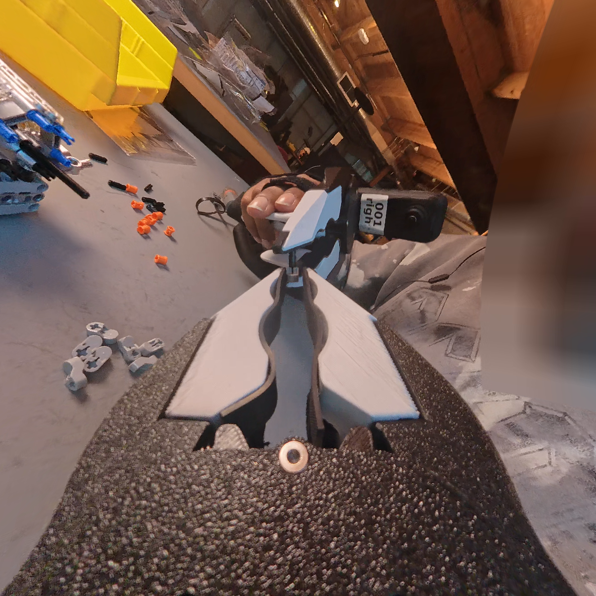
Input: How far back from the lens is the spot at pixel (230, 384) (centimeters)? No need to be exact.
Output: 7
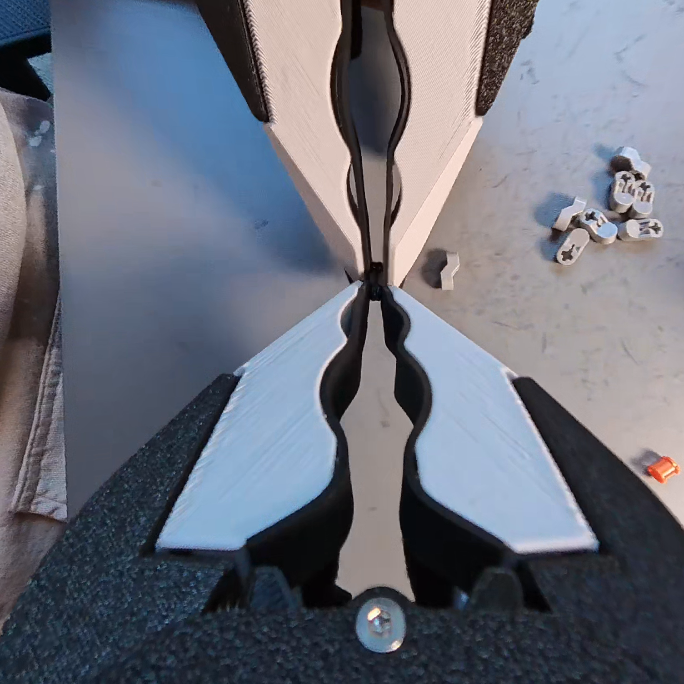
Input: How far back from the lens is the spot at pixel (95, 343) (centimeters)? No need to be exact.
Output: 20
